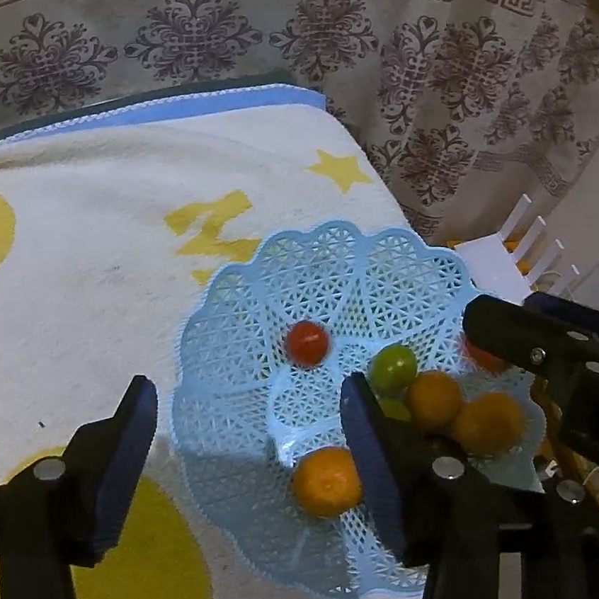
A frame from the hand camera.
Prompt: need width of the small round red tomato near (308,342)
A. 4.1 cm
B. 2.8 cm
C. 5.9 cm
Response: B.

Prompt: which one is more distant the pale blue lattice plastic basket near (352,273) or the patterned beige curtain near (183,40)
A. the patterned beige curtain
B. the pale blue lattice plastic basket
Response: A.

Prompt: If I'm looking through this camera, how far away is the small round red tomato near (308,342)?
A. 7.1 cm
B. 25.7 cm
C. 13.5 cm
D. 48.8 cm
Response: B.

